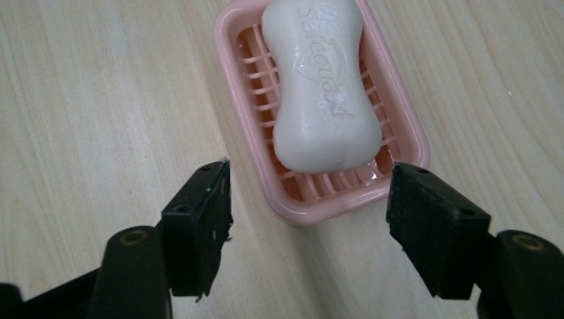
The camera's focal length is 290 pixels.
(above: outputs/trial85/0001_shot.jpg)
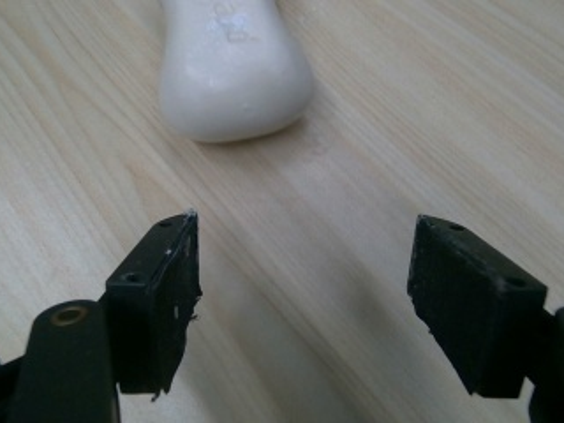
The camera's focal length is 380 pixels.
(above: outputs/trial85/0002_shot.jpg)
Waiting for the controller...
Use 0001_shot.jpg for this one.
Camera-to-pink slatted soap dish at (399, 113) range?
Maybe 149 mm.

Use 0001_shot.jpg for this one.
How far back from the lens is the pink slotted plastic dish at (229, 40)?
148 mm, roughly.

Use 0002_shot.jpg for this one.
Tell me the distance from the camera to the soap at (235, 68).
Estimated at 115 mm.

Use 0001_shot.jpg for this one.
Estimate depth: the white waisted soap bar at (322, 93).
About 129 mm.

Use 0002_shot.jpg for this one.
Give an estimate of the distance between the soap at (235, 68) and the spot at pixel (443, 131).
That's roughly 82 mm.

